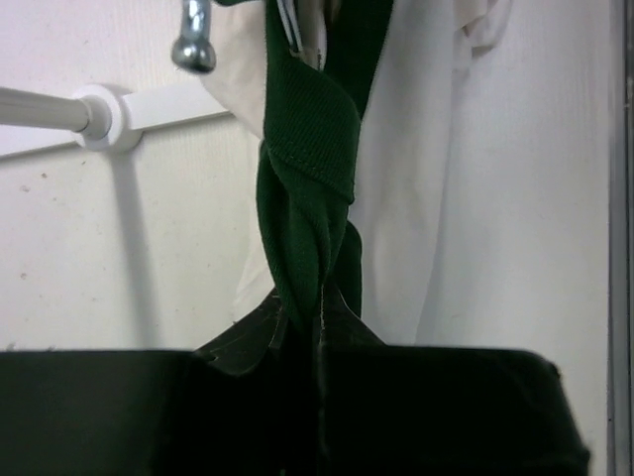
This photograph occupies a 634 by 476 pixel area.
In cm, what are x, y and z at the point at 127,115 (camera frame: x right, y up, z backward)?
(-16.0, 10.6, -32.0)

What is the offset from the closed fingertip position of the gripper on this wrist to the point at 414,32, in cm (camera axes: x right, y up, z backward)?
(6.5, 14.8, -9.1)

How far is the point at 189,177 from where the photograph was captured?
342mm

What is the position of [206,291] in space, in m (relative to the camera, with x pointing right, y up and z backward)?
(-0.104, -0.044, -0.356)

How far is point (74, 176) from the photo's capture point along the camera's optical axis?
1.193ft

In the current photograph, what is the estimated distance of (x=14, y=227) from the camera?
0.386 metres

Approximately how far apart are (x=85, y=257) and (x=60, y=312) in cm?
6.9

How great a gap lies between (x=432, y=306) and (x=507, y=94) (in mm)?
173

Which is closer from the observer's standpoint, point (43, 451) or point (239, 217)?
point (43, 451)

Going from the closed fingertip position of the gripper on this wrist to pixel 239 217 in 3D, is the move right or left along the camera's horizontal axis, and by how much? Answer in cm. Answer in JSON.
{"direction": "left", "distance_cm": 6.5}

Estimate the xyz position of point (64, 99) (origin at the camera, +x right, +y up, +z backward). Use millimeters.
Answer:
(-189, 107, -284)

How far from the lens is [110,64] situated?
0.340 m

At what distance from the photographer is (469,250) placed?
1.009 ft

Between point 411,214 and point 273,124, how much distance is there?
0.710 feet

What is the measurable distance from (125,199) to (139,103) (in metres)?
0.090

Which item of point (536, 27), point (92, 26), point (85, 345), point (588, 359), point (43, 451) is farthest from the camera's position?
point (85, 345)

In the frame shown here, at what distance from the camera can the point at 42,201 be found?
0.375m

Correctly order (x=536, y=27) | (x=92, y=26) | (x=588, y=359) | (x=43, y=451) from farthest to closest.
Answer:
(x=92, y=26) > (x=588, y=359) > (x=536, y=27) > (x=43, y=451)

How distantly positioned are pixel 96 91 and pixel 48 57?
8.7cm

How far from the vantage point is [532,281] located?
302 millimetres

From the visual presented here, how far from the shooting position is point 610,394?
0.307 metres

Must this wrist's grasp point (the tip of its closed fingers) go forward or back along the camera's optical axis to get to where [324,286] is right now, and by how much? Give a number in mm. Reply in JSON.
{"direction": "back", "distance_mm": 20}

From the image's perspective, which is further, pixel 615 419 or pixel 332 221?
pixel 615 419

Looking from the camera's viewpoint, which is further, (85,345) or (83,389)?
(85,345)

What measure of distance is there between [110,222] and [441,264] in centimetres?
30.3

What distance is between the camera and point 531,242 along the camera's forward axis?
0.978 feet

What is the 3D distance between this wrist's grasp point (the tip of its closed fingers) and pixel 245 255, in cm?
20.4
